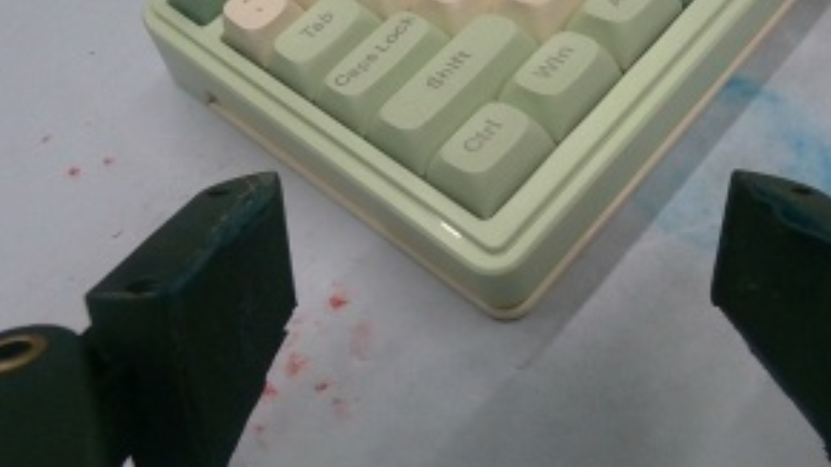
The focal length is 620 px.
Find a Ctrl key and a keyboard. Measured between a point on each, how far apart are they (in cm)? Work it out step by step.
Ctrl key: pixel (500, 144), depth ~ 12.5 cm
Keyboard: pixel (471, 58), depth ~ 13.7 cm
Offset across the image ~ 2.2 cm
Depth offset = 13.7 - 12.5 = 1.2 cm
Distance = sqrt(offset across the image**2 + depth offset**2) = sqrt(2.2**2 + 1.2**2) = 2.5 cm
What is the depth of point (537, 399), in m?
0.13
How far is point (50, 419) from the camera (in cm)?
6.1
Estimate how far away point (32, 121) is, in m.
0.21
